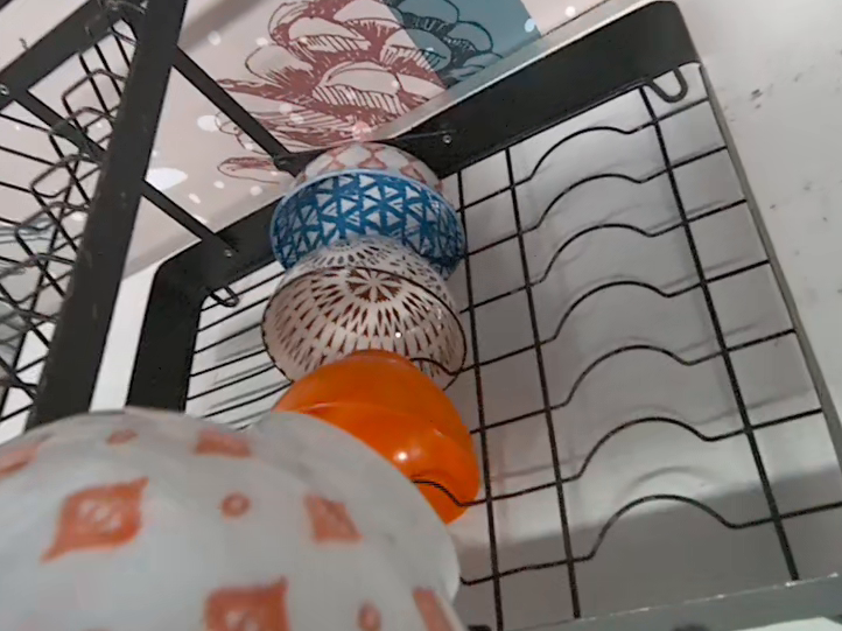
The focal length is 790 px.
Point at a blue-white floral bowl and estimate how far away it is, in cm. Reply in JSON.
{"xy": [352, 205], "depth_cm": 43.8}
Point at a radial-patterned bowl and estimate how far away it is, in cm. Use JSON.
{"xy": [359, 298], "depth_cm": 41.3}
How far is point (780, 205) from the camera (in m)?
0.406
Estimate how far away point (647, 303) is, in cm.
39.5
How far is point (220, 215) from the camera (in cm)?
75.7
